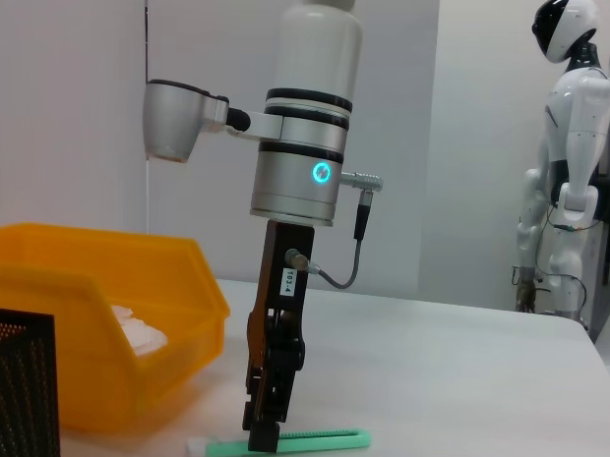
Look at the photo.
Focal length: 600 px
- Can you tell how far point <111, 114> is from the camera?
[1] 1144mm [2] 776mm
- 2
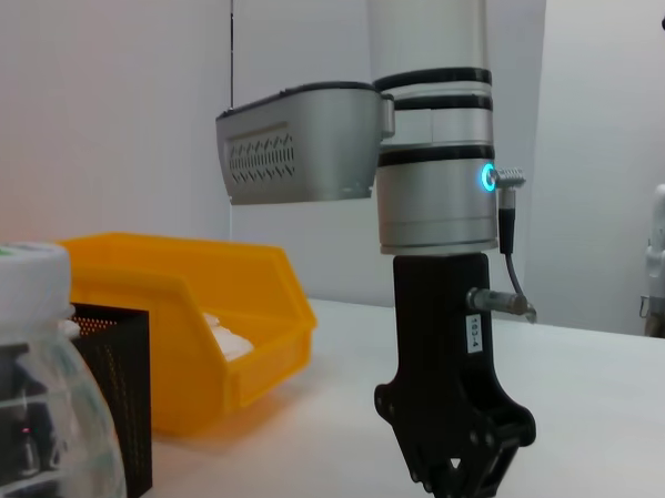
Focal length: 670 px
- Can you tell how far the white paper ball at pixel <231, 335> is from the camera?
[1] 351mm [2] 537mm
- 2
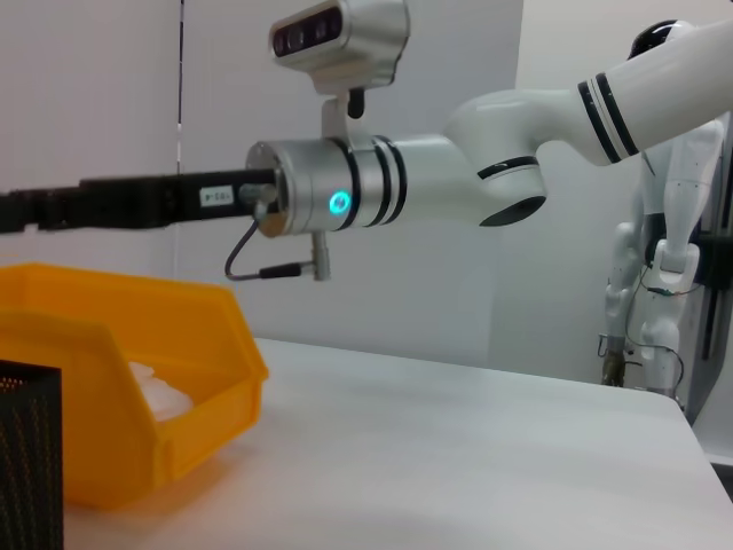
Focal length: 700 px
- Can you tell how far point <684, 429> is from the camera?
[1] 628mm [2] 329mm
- 1
